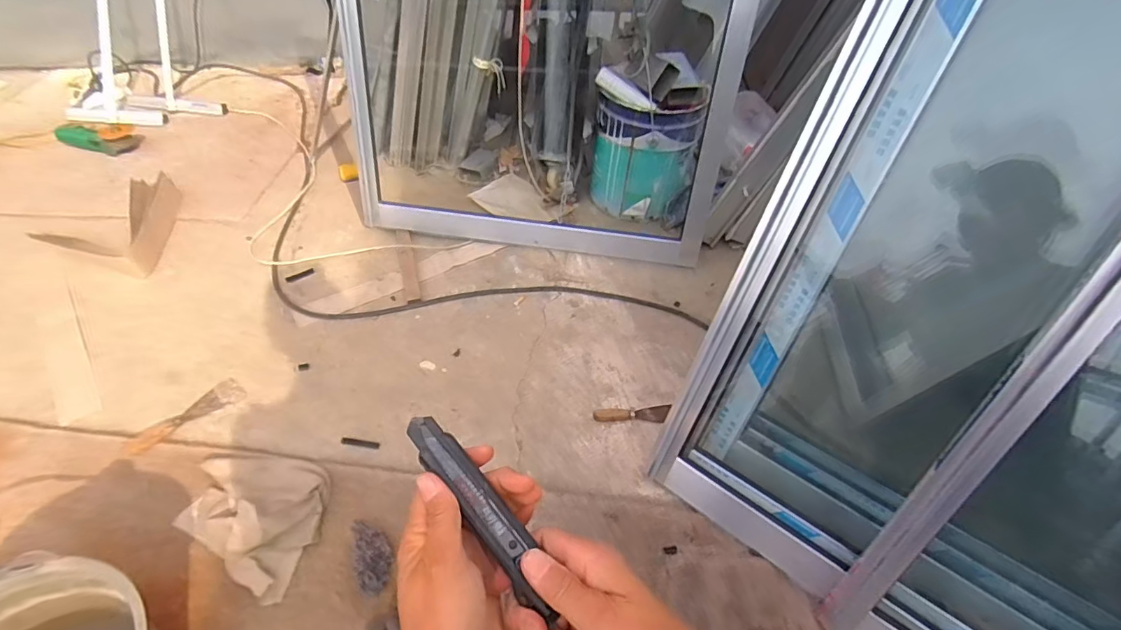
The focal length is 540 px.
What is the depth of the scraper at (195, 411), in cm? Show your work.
Edge pixels: (126, 448), (243, 387)
Real size ≈ 25.1 cm
Size in pixels = sqrt((243 - 126)^2 + (448 - 387)^2) = 132 px
Distance from the camera = focal length * real size / size in pixels = 540 * 25.1 / 132 = 102.7 cm
